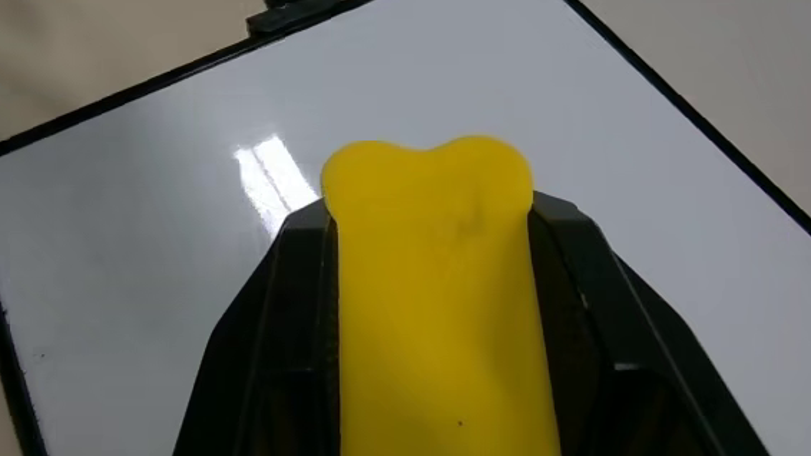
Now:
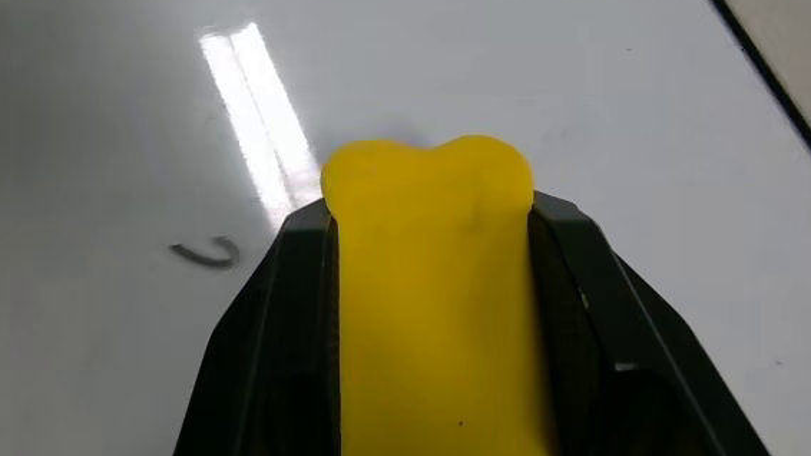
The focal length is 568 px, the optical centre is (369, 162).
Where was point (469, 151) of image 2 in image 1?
moved
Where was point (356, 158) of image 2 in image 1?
moved
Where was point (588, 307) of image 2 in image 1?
on the gripper
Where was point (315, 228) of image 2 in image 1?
on the gripper
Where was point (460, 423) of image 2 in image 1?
moved
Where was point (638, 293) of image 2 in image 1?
on the gripper
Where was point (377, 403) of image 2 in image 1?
moved
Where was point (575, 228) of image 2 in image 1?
on the gripper
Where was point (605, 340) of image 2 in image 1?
on the gripper
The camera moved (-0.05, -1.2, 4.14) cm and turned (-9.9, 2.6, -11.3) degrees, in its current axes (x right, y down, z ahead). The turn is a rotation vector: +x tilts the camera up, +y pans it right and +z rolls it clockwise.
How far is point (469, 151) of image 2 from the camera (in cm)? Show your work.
Match in image 1: it moved, so can't triangulate
Estimated depth ≈ 9.4 cm
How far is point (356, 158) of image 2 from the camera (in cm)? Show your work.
Match in image 1: it moved, so can't triangulate
Estimated depth ≈ 9.4 cm
